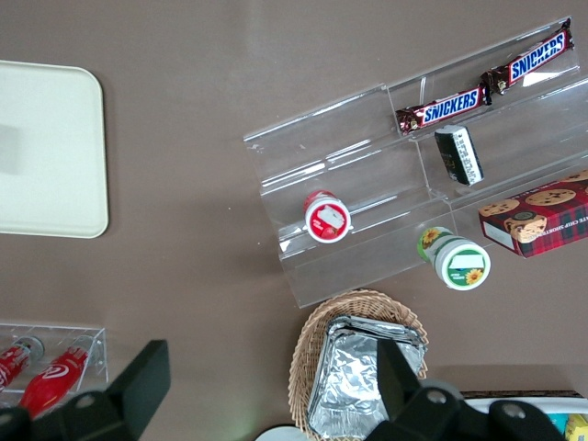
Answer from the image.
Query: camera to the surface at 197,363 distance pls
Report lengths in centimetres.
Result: 65.9
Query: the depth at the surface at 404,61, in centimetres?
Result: 54.6
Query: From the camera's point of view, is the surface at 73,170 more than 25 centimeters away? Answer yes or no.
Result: yes
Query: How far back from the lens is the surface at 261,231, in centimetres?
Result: 60.5
